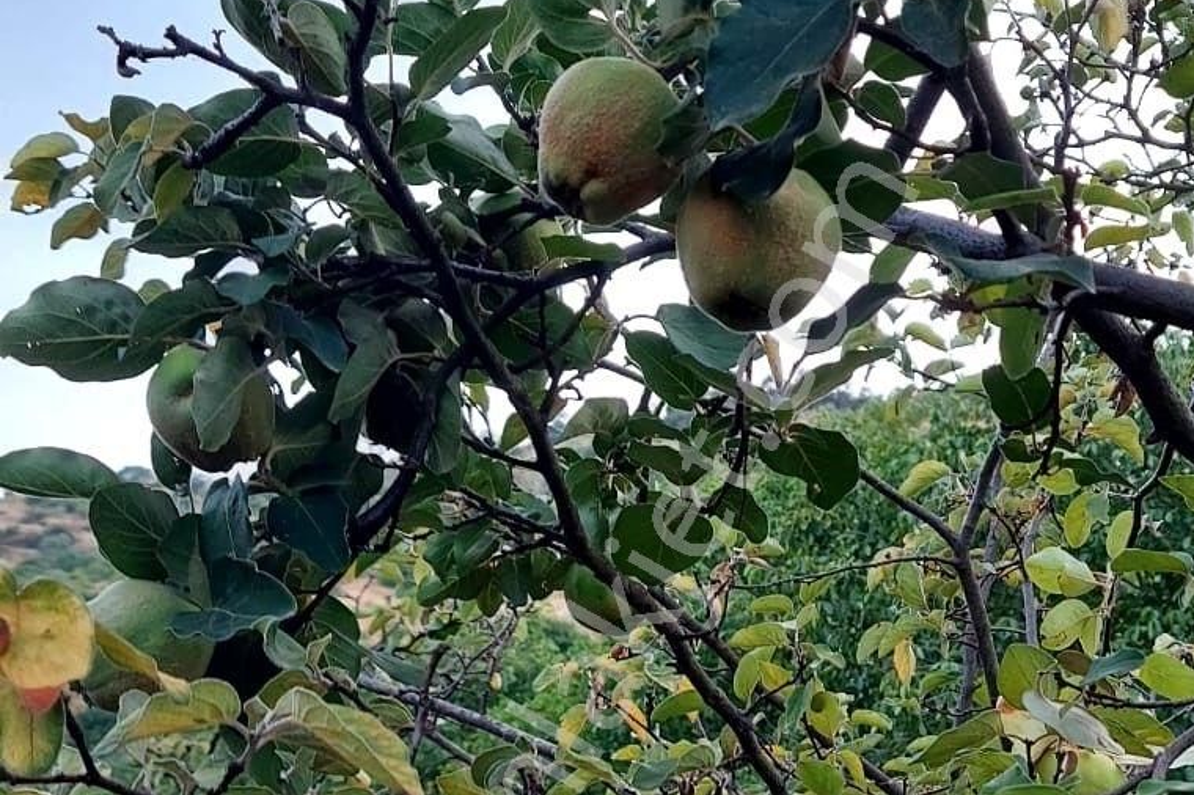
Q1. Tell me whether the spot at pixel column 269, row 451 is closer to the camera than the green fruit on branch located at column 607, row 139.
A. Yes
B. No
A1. B.

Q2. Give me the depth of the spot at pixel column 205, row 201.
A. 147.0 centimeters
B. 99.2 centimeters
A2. B.

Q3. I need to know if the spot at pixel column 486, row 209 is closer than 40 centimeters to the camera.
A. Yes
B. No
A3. B.

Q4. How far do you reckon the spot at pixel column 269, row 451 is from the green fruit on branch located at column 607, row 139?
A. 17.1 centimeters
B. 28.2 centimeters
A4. B.

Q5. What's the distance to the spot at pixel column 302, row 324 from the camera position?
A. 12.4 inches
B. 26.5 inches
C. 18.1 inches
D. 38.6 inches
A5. D.

